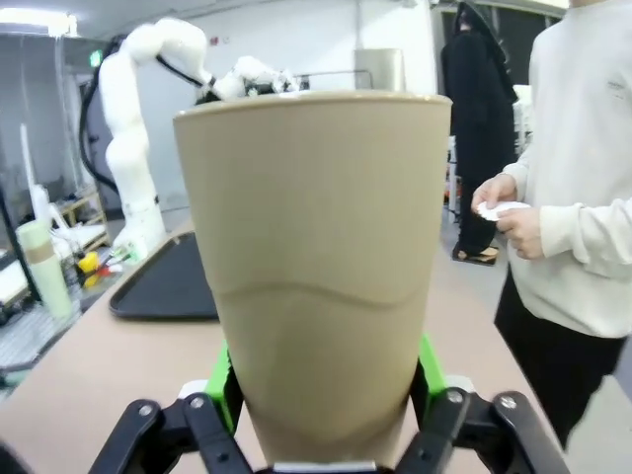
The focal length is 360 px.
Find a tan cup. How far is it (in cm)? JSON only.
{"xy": [314, 188], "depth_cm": 6.9}
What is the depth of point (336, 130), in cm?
6.5
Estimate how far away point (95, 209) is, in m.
3.264
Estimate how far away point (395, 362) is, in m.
0.101
